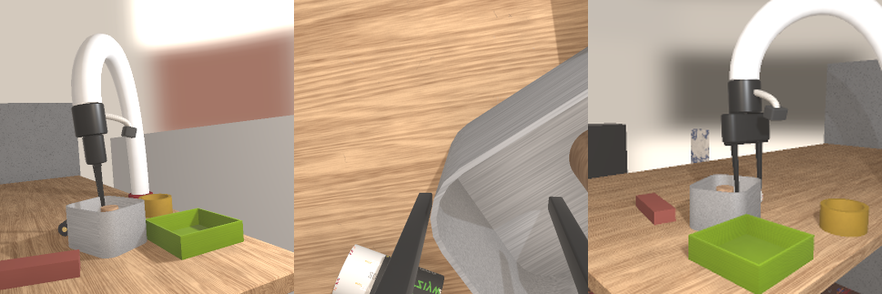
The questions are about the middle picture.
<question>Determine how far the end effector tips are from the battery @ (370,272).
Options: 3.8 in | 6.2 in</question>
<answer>3.8 in</answer>
